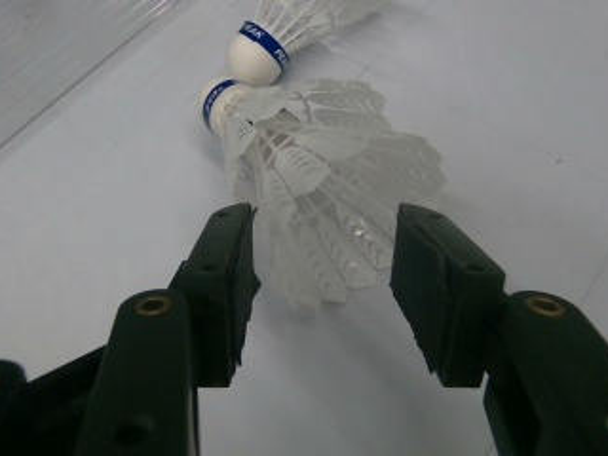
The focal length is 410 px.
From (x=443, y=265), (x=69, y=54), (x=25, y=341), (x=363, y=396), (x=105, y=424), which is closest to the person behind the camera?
(x=105, y=424)

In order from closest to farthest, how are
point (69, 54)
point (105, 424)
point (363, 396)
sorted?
point (105, 424) → point (363, 396) → point (69, 54)

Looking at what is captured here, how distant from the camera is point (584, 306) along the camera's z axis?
13.8cm

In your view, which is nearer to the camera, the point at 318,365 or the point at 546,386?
the point at 546,386

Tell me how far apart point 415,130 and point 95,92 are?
0.531 feet

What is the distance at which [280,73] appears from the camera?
0.608 feet

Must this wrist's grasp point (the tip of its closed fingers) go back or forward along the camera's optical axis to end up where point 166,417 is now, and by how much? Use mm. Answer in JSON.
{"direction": "back", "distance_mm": 62}

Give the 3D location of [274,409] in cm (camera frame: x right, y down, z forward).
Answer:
(-1.0, 6.0, 13.6)

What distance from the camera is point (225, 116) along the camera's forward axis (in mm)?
156

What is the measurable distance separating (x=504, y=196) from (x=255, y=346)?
4.25 inches

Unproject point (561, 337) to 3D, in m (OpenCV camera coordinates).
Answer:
(0.039, 0.017, 0.064)

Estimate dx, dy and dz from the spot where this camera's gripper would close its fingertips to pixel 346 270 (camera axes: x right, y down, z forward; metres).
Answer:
(0.010, 0.009, 0.039)

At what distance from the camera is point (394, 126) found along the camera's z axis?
7.00 inches

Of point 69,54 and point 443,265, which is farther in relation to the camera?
point 69,54

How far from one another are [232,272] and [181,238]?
98 millimetres

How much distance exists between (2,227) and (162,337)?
0.165m

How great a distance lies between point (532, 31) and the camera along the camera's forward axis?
19.0cm

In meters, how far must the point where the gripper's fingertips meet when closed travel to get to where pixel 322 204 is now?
0.046

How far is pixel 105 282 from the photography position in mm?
163

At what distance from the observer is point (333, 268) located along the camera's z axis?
0.498 feet

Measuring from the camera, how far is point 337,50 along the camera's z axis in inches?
7.91

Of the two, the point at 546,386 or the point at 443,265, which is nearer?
the point at 546,386

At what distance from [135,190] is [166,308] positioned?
126 millimetres

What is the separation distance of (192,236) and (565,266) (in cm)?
13.8

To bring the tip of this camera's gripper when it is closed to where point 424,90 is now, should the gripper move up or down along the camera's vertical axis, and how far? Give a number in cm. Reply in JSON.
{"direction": "up", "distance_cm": 6.7}

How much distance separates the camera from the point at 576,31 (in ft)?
0.616

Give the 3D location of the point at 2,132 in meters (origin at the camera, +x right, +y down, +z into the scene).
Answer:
(-0.155, -0.049, 0.206)
